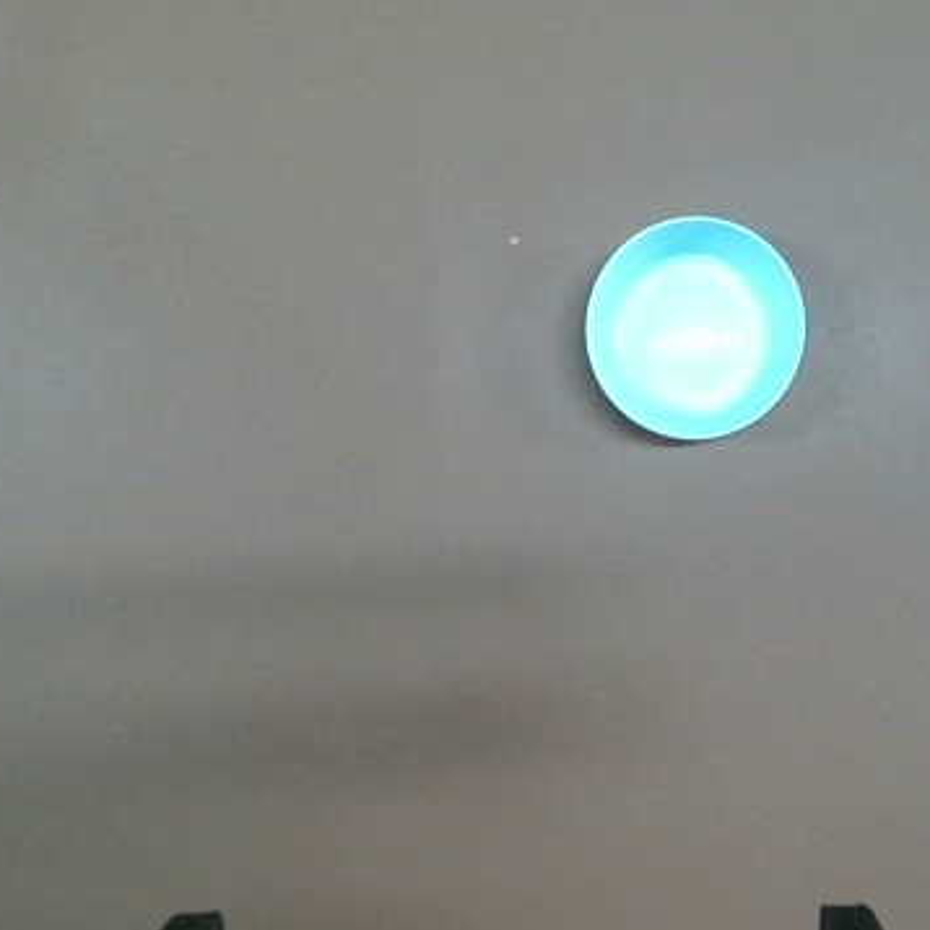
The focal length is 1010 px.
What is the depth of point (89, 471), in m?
0.61
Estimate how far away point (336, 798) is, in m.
0.62
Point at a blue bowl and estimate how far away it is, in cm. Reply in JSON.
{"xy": [697, 307], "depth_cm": 58.5}
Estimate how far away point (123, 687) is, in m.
0.62
